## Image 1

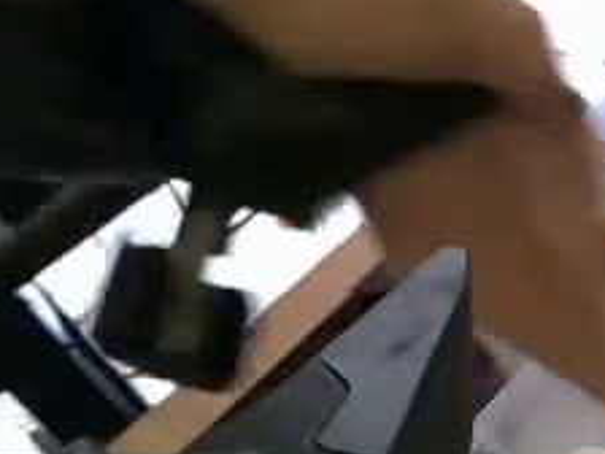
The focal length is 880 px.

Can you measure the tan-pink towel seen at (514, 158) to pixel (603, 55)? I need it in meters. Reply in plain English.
distance from the tan-pink towel seen at (514, 158) to pixel (603, 55) is roughly 2.648 m
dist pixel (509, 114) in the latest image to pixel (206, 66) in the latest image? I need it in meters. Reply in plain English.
Straight-line distance, pixel (509, 114) in the latest image to pixel (206, 66) in the latest image: 0.088 m.
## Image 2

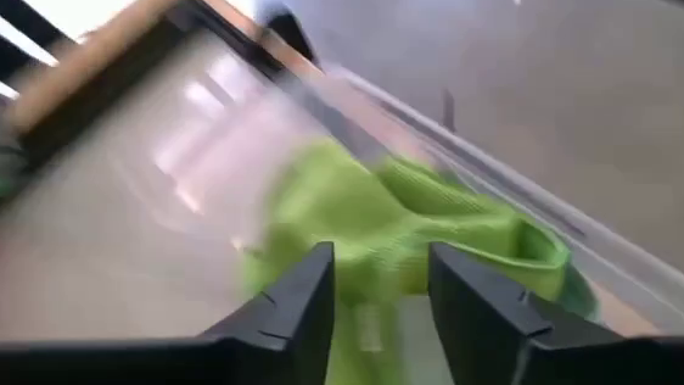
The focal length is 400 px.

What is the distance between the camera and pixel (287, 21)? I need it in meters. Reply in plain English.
The image puts pixel (287, 21) at a depth of 0.462 m.
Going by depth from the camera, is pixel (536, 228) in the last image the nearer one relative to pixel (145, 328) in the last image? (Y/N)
Y
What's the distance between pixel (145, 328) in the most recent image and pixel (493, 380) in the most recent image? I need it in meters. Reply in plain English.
The distance of pixel (145, 328) in the most recent image from pixel (493, 380) in the most recent image is about 0.391 m.
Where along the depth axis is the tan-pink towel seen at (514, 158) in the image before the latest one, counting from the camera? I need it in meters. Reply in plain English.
The depth of the tan-pink towel seen at (514, 158) in the image before the latest one is 0.244 m.
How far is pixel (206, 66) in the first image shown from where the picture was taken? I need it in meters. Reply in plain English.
In camera coordinates, pixel (206, 66) in the first image shown has a depth of 0.260 m.
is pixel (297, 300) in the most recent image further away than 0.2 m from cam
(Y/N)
N
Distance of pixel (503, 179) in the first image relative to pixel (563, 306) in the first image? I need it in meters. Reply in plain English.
The segment joining pixel (563, 306) in the first image and pixel (503, 179) in the first image has a length of 0.042 m.
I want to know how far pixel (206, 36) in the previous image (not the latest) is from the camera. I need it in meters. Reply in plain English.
Seen from the camera, pixel (206, 36) in the previous image (not the latest) lies at a depth of 0.258 m.
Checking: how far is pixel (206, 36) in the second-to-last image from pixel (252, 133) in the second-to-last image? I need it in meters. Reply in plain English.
Pixel (206, 36) in the second-to-last image and pixel (252, 133) in the second-to-last image are 0.032 m apart.
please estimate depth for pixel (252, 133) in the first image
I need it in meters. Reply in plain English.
The depth of pixel (252, 133) in the first image is 0.254 m.
